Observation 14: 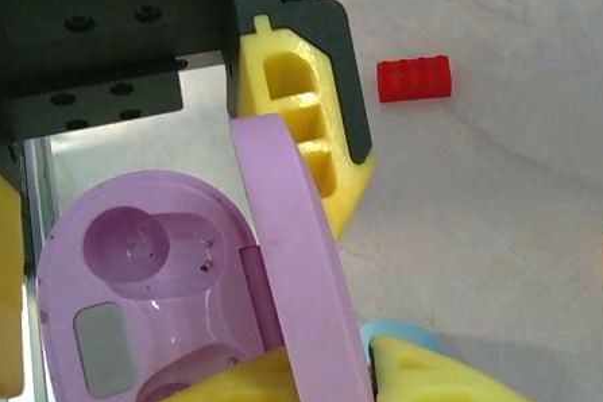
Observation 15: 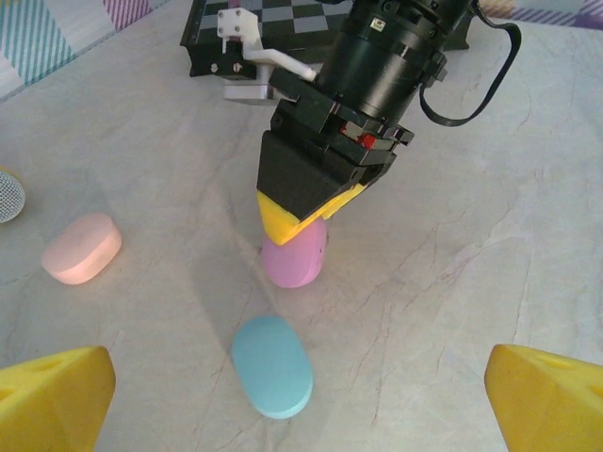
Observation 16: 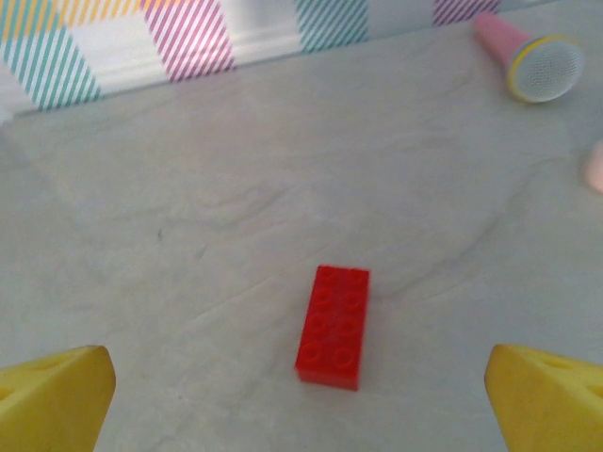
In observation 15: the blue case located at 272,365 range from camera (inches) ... 8.3
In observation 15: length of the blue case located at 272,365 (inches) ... 2.4
